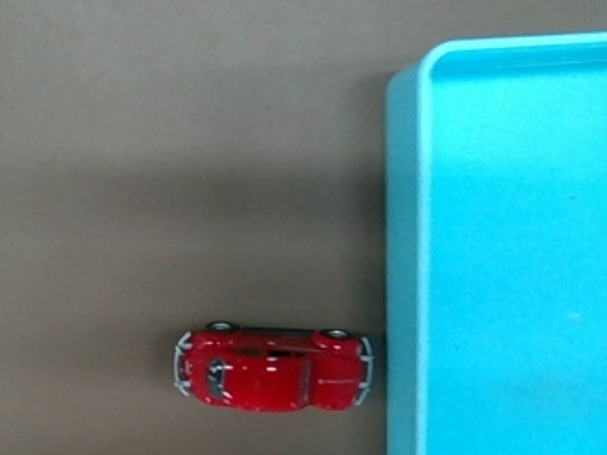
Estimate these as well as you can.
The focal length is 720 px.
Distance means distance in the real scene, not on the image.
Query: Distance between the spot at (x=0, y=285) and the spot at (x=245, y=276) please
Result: Around 0.146 m
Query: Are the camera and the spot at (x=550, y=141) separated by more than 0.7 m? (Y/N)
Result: N
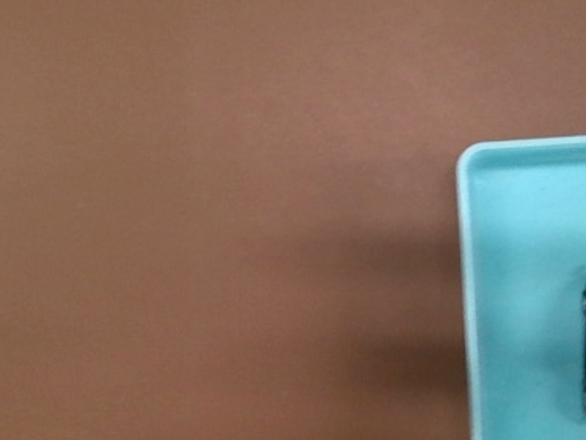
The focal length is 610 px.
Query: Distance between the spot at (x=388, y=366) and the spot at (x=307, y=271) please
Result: Around 0.095 m
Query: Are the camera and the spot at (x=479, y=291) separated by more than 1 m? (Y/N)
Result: N
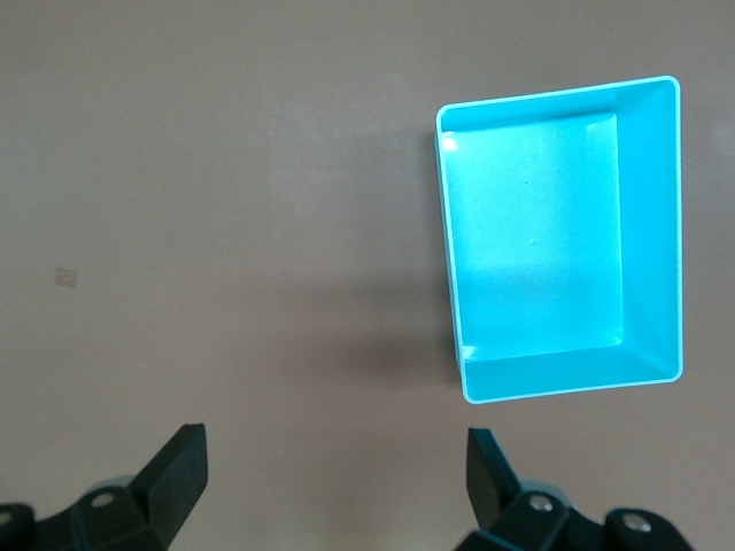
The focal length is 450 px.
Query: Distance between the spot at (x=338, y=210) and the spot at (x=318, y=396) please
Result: Around 0.250 m
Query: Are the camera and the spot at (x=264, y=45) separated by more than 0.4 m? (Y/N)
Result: Y
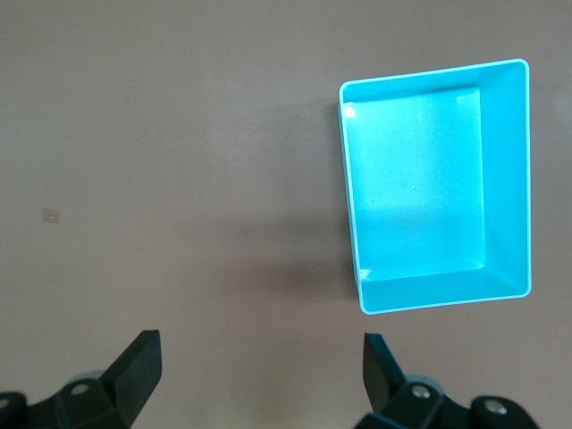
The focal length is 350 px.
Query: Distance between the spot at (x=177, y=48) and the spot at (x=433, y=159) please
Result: Around 0.440 m
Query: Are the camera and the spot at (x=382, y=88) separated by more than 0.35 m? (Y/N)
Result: Y
